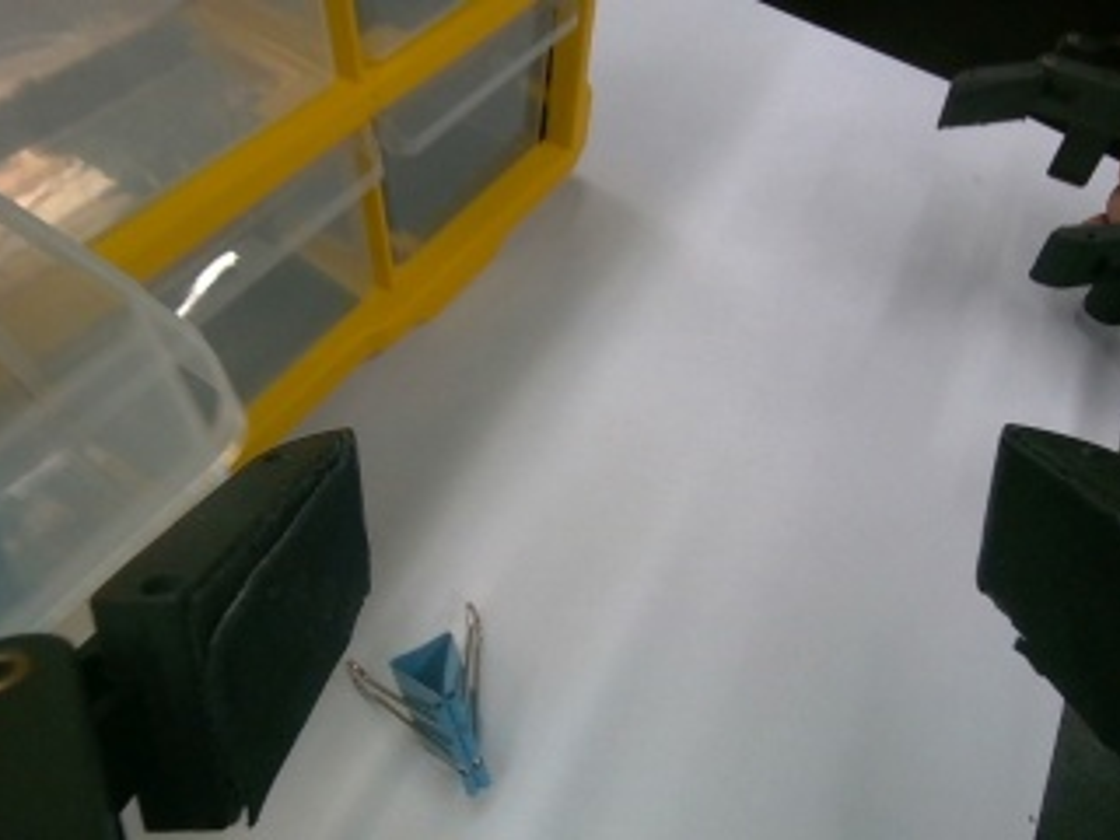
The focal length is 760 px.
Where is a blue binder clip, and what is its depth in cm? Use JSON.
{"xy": [435, 705], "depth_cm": 21.5}
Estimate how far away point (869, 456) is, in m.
0.330
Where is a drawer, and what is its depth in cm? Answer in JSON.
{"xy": [271, 299], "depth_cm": 25.5}
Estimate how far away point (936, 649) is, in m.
0.288
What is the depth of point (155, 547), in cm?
6.8
